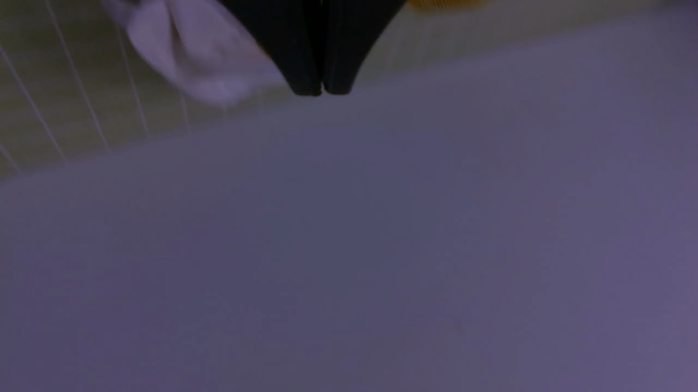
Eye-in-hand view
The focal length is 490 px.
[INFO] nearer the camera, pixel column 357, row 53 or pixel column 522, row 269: pixel column 357, row 53
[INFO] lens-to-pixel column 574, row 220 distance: 0.555 m
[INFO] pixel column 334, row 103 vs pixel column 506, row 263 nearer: pixel column 506, row 263
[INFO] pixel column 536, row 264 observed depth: 0.523 m
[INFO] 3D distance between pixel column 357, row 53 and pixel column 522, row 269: 0.473 m
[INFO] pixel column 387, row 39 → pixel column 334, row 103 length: 0.106 m
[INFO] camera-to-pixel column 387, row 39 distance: 0.562 m
